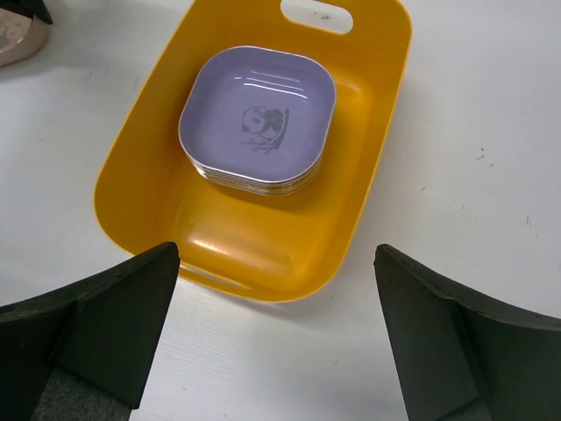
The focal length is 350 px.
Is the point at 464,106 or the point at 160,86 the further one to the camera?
the point at 464,106

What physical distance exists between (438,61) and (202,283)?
401 mm

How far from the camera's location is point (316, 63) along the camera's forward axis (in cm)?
34.8

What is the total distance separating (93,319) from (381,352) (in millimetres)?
309

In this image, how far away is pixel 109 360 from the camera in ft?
0.305

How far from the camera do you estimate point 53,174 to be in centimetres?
39.9

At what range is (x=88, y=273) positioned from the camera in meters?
0.363

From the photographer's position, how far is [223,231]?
0.373m

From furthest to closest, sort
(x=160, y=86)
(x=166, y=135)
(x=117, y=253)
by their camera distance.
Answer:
1. (x=117, y=253)
2. (x=166, y=135)
3. (x=160, y=86)

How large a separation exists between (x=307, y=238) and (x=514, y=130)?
0.932 feet

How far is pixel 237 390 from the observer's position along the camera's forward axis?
1.076ft

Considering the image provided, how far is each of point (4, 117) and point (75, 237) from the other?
0.633ft

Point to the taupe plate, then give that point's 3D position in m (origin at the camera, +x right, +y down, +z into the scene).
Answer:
[17, 39], at (-0.354, -0.220, 0.446)

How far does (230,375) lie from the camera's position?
332 millimetres

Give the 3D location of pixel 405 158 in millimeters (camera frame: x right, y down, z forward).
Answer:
(136, -58, 399)

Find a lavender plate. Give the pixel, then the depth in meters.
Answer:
[259,118], 0.370 meters

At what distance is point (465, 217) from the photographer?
377 millimetres

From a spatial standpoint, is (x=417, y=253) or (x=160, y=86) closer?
(x=160, y=86)

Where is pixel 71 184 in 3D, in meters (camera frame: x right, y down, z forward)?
(-0.251, -0.027, 0.394)

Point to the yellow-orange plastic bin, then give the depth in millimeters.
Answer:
[368,175], 279 millimeters
